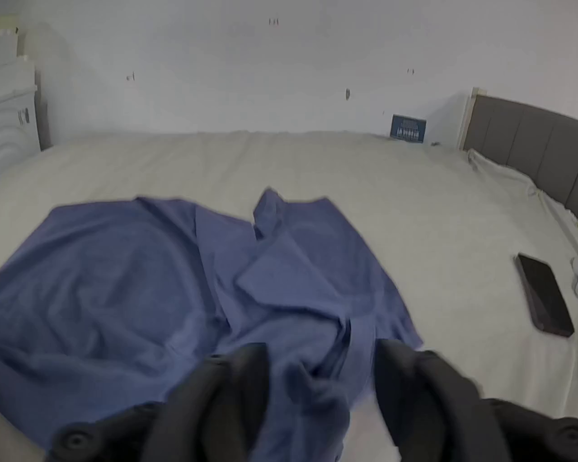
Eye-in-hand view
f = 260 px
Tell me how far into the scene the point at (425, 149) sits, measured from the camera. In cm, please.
85.1 centimeters.
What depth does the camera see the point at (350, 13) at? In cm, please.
78.5 centimeters.
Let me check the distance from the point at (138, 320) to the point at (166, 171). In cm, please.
40.1 centimeters.
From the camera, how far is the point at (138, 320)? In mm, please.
212 millimeters.
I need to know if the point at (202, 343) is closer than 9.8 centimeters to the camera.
Nope.
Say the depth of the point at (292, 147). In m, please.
0.724 meters.
